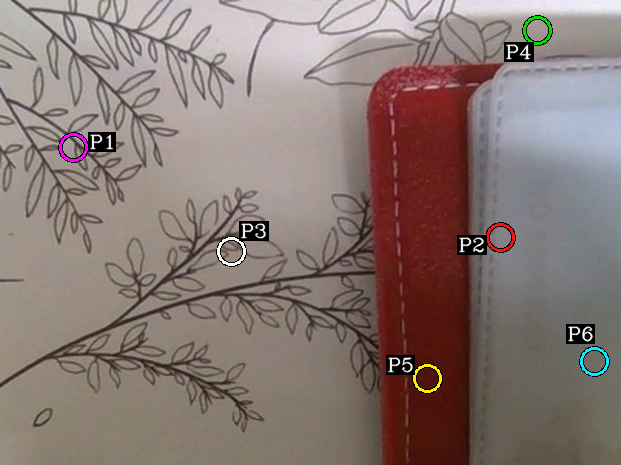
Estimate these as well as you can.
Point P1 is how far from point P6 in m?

about 0.086 meters

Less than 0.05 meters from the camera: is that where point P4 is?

no

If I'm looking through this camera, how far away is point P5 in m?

about 0.091 meters

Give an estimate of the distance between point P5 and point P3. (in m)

about 0.036 meters

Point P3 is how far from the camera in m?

about 0.096 meters

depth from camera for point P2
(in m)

about 0.088 meters

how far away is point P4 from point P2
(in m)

about 0.035 meters

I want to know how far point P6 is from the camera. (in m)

about 0.091 meters

